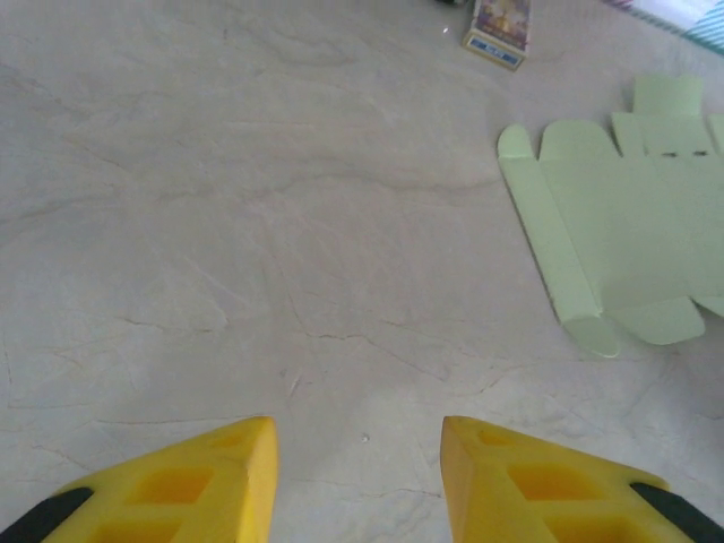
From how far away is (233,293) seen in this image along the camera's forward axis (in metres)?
0.267

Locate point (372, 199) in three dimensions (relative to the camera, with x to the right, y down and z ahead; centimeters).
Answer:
(1.2, -5.3, 32.1)

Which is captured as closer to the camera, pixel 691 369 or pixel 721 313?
pixel 691 369

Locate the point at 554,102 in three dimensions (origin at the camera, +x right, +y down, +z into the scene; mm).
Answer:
(192, -164, 424)

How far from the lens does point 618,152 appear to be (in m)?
0.428

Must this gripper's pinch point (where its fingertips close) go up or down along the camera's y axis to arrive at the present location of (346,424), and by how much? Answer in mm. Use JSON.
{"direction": "down", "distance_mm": 53}

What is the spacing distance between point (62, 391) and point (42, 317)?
4.2 cm

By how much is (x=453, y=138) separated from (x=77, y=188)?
0.902 ft

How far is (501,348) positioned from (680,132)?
35.6cm

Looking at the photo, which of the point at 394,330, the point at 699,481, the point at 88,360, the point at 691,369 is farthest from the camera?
the point at 691,369

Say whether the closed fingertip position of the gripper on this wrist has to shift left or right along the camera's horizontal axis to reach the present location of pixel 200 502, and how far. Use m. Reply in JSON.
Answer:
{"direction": "left", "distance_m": 0.022}

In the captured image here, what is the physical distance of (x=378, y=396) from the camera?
26.9cm

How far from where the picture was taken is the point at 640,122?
0.453 metres

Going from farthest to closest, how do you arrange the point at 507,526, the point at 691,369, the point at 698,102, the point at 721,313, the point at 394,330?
1. the point at 698,102
2. the point at 721,313
3. the point at 691,369
4. the point at 394,330
5. the point at 507,526

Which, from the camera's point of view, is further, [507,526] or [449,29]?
[449,29]

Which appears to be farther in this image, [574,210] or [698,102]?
[698,102]

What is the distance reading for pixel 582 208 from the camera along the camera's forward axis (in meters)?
0.380

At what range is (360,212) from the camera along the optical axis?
31.4cm

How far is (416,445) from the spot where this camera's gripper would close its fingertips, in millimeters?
188

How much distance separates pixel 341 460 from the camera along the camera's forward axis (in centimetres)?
24.9

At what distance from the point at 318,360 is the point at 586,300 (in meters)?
0.218

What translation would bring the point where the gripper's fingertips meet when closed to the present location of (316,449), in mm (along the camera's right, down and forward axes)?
(-23, 63, 155)

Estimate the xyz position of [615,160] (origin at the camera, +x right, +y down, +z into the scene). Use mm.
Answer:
(247, -107, 418)

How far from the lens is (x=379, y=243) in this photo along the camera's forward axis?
1.013 feet

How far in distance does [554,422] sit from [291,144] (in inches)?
10.42

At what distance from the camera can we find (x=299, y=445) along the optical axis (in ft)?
0.806

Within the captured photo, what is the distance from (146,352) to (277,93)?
0.682 feet
